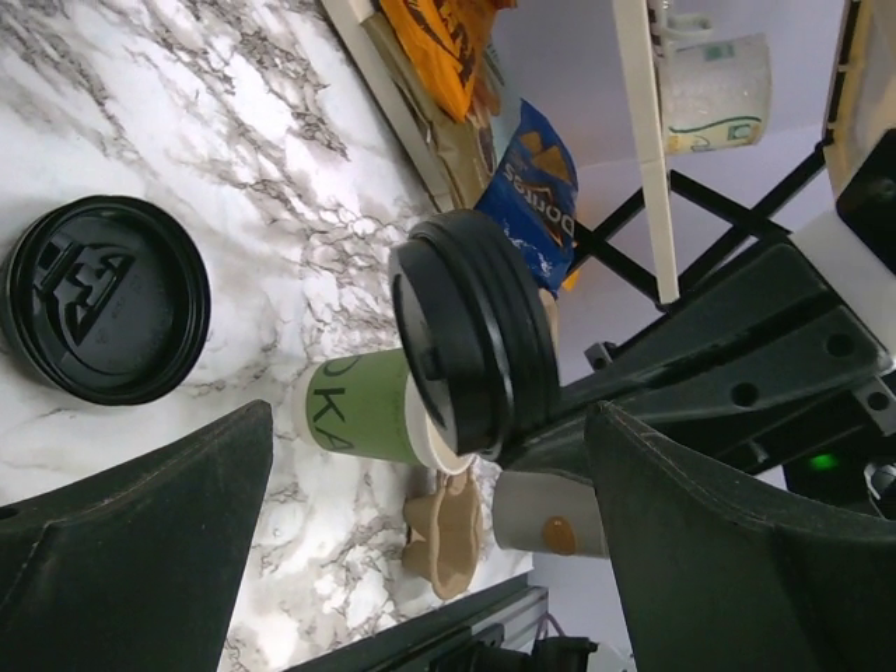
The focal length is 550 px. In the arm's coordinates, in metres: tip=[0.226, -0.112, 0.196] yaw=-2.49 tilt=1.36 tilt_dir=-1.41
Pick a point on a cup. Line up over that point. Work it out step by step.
Cup: pixel (356, 405)
Going straight down, the gripper lands at: (26, 419)
Error right in the picture: about 0.156 m
Error up in the picture: about 0.013 m
Picture right, in the arm's axes = (cos(yaw), sin(yaw)) = (cos(-2.49), sin(-2.49)) = (-0.795, -0.606)
Picture up, in the arm's axes = (-sin(yaw), cos(yaw)) = (0.606, -0.795)
Move = error right * picture right + error up * picture up = 0.156 * (-0.795, -0.606) + 0.013 * (0.606, -0.795) = (-0.116, -0.105) m
Goal = tip + move = (0.226, -0.112) + (-0.116, -0.105) = (0.110, -0.217) m
Distance to move = sqrt((-0.116)^2 + (-0.105)^2) = 0.156 m
Lined up to begin with (within 0.02 m)? 0.156 >= 0.02, so no
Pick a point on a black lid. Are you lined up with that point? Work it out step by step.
Black lid: pixel (107, 294)
Going straight down, the gripper lands at: (26, 419)
Error right in the picture: about 0.017 m
Error up in the picture: about 0.055 m
Picture right, in the arm's axes = (cos(yaw), sin(yaw)) = (cos(-2.49), sin(-2.49)) = (-0.795, -0.606)
Picture up, in the arm's axes = (-sin(yaw), cos(yaw)) = (0.606, -0.795)
Move = error right * picture right + error up * picture up = 0.017 * (-0.795, -0.606) + 0.055 * (0.606, -0.795) = (0.020, -0.054) m
Goal = tip + move = (0.226, -0.112) + (0.020, -0.054) = (0.246, -0.166) m
Distance to move = sqrt(0.020^2 + (-0.054)^2) = 0.058 m
Lined up (within 0.02 m)? 0.058 >= 0.02, so no
